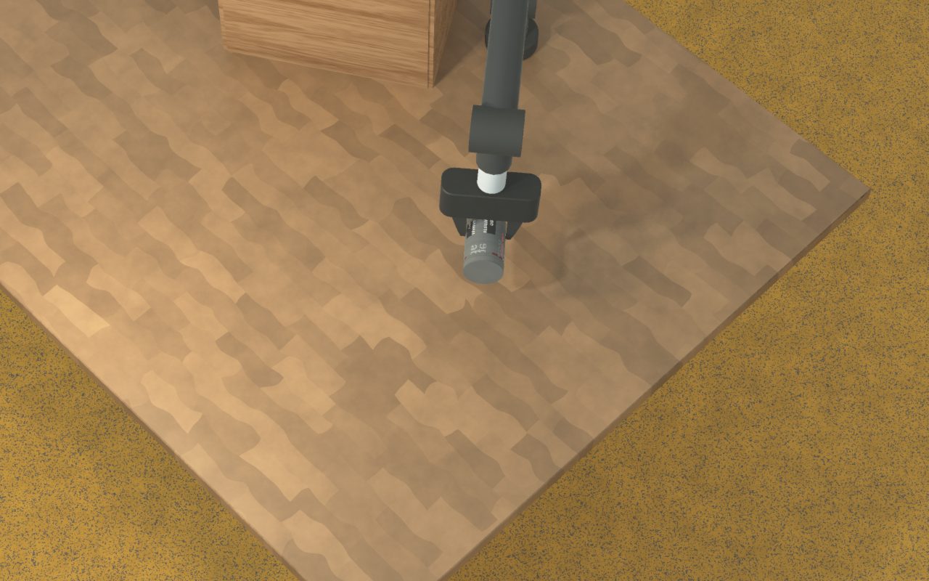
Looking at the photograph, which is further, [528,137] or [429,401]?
[528,137]

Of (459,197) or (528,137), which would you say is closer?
(459,197)

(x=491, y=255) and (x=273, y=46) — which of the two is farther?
(x=273, y=46)

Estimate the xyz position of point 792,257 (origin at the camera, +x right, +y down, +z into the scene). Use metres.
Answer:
(0.534, -0.054, 3.390)

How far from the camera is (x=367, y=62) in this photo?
138.83 inches

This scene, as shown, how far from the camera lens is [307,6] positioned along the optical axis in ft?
11.262

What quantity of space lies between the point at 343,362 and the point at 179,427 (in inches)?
10.84

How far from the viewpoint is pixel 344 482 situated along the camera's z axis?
3152 mm

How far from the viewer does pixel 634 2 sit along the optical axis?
4.799 metres

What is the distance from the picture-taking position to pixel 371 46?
11.435 feet

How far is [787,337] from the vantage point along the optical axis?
14.216ft

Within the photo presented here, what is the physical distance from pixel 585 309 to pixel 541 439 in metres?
0.247

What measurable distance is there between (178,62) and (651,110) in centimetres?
81.4

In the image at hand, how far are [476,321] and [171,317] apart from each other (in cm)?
48.3

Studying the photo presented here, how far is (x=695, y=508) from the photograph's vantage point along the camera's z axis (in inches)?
162.12

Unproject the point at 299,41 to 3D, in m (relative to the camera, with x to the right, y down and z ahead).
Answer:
(-0.279, -0.420, 3.518)

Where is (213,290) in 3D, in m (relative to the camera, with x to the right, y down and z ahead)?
(-0.402, -0.001, 3.327)

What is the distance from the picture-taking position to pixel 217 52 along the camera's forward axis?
11.749 feet

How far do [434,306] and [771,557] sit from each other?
110.4 cm

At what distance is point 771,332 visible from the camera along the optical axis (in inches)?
170.77

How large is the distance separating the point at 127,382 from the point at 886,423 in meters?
1.709
